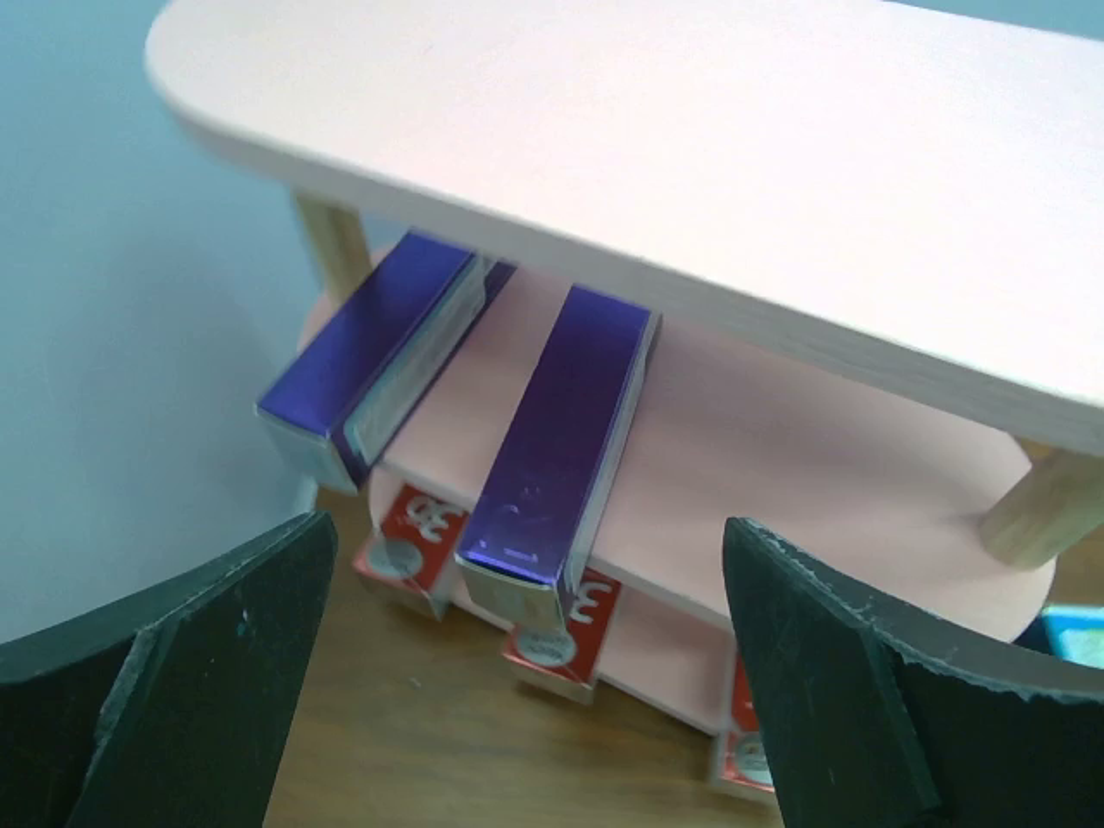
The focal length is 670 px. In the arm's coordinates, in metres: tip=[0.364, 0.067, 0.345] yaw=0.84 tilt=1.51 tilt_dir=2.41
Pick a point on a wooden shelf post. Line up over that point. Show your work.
Wooden shelf post: at (1056, 504)
Going straight down, the gripper lands at: (559, 793)
Offset right in the image ≈ 0.198 m
Offset up in the image ≈ 0.058 m
Image right, in the arm's axes = (cos(yaw), sin(yaw)) = (cos(0.84), sin(0.84)) = (0.667, 0.745)
Image up, in the arm's axes = (-sin(yaw), cos(yaw)) = (-0.745, 0.667)
Move = offset right × image right + offset up × image up = 0.198 × (0.667, 0.745) + 0.058 × (-0.745, 0.667) = (0.089, 0.186) m
Goal = tip + move = (0.364, 0.067) + (0.089, 0.186) = (0.453, 0.253) m
Length of the move = √(0.089² + 0.186²) = 0.206 m
Lined up before the move (within 0.02 m)? 0.206 ≥ 0.02, so no
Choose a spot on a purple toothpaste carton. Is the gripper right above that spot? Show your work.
Purple toothpaste carton: at (347, 395)
Going straight down, the gripper lands at: (559, 793)
Offset right in the image ≈ -0.084 m
Offset up in the image ≈ 0.115 m
Image right, in the arm's axes = (cos(yaw), sin(yaw)) = (cos(0.84), sin(0.84)) = (0.667, 0.745)
Image up, in the arm's axes = (-sin(yaw), cos(yaw)) = (-0.745, 0.667)
Move = offset right × image right + offset up × image up = -0.084 × (0.667, 0.745) + 0.115 × (-0.745, 0.667) = (-0.142, 0.014) m
Goal = tip + move = (0.364, 0.067) + (-0.142, 0.014) = (0.222, 0.081) m
Length of the move = √((-0.142)² + 0.014²) = 0.143 m
Lined up (within 0.02 m)? 0.143 ≥ 0.02, so no
